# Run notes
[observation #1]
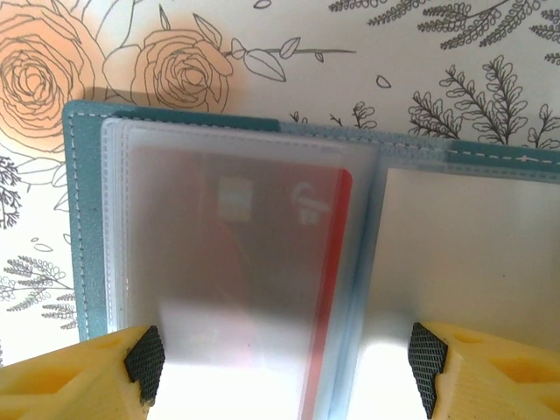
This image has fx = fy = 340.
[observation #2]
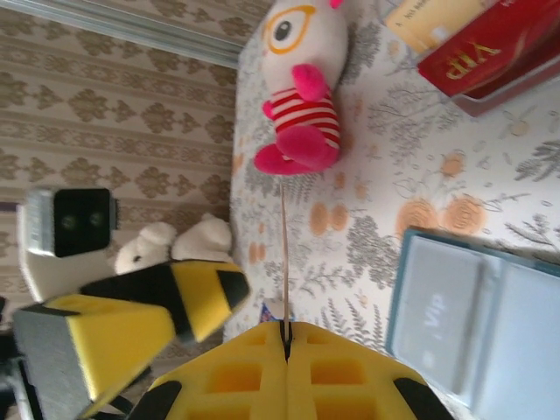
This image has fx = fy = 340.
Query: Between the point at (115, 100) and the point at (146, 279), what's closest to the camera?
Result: the point at (146, 279)
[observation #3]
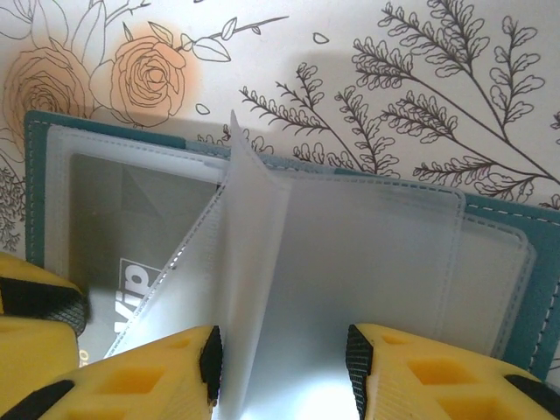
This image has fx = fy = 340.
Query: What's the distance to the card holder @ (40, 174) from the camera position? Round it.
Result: 0.12 metres
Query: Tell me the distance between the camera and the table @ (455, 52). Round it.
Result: 0.08 metres
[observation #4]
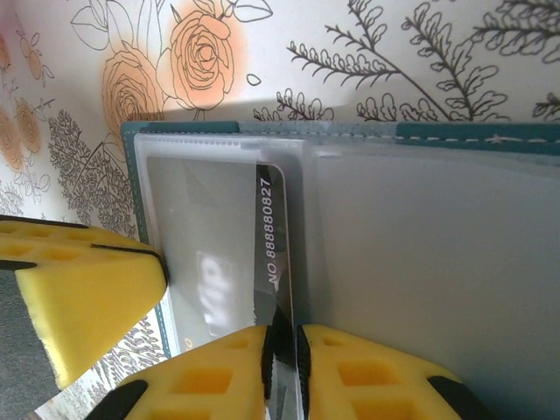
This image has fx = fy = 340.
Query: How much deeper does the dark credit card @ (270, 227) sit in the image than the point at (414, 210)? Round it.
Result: 0.02 metres
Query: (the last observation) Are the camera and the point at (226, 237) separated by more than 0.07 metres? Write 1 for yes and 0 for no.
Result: 1
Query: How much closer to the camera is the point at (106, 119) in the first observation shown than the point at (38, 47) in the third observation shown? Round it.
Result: 0.02 metres
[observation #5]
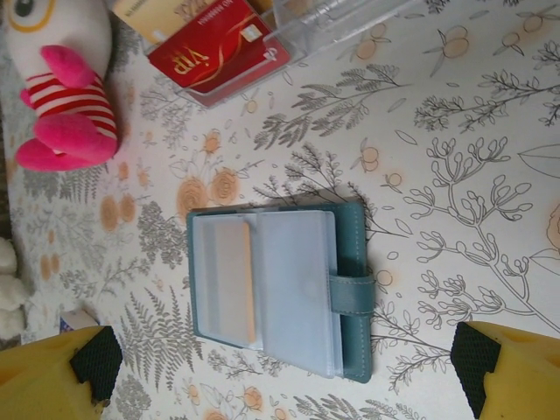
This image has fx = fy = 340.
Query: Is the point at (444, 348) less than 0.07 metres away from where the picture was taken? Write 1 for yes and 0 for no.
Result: 0
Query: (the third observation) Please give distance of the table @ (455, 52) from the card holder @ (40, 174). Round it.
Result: 0.13 metres
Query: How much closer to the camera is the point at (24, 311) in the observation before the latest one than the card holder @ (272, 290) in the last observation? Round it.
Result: 0.14 metres
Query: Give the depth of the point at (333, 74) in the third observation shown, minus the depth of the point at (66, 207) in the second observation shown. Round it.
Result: -0.11 metres
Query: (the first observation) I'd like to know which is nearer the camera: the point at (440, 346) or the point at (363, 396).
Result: the point at (440, 346)
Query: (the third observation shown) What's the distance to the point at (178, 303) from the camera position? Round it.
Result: 0.10 metres
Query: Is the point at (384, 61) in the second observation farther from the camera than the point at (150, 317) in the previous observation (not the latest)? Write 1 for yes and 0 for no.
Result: 1
